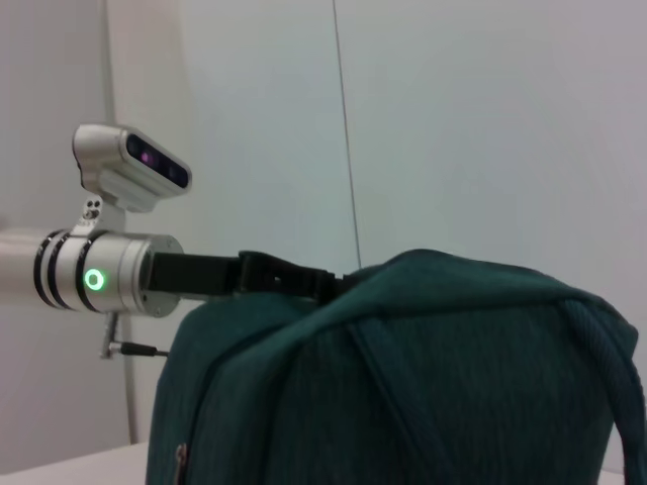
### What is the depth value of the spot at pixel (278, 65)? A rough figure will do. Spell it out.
Eighty-one centimetres.

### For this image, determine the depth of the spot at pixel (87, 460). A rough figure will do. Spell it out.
Sixty-eight centimetres.

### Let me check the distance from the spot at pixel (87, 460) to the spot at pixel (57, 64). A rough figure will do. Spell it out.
Seventy-eight centimetres.

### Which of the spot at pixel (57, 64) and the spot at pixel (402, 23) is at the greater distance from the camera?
The spot at pixel (57, 64).

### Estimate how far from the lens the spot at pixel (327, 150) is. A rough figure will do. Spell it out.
Seventy-five centimetres.

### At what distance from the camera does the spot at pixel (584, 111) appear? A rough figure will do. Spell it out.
Fifty-two centimetres.

